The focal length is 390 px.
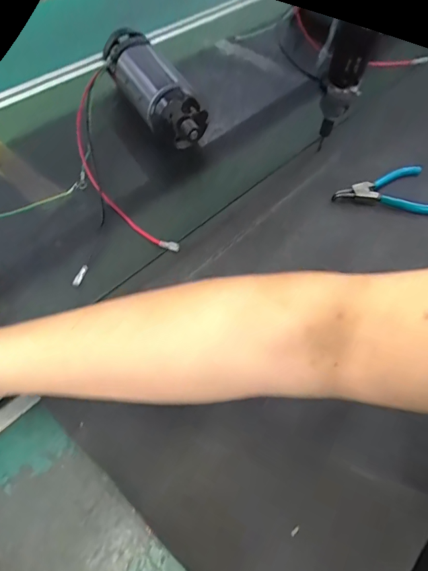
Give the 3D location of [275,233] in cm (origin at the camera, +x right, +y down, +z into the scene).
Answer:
(7.5, -6.3, 46.7)

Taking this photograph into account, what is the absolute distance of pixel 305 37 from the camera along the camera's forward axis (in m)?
0.742

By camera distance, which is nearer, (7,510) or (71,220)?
(7,510)

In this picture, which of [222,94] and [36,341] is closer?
[36,341]

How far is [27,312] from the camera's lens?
1.331ft

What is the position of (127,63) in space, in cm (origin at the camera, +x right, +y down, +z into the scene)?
(-13.2, -33.9, 59.0)

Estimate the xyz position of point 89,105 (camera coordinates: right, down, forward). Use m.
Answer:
(-0.174, -0.252, 0.540)

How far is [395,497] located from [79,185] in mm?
484

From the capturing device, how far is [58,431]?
323mm

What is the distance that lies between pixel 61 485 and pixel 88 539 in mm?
45

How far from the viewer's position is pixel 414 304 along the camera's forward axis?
8.56 inches

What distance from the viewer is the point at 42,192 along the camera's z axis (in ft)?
1.674

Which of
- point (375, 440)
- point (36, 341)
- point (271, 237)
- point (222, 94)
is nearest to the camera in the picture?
point (36, 341)

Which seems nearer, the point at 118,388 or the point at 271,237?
the point at 118,388

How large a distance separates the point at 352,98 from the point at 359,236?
158mm

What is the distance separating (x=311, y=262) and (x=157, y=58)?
1.284 feet

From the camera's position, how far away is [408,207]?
466 mm

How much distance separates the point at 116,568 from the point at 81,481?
0.067 metres

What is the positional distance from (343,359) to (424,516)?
0.167m

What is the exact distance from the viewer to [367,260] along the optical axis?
1.615 feet

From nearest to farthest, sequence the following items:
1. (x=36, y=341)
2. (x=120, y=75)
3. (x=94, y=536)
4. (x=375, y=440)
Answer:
(x=36, y=341)
(x=94, y=536)
(x=375, y=440)
(x=120, y=75)

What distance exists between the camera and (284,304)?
0.791 ft

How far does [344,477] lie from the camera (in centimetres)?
31.1
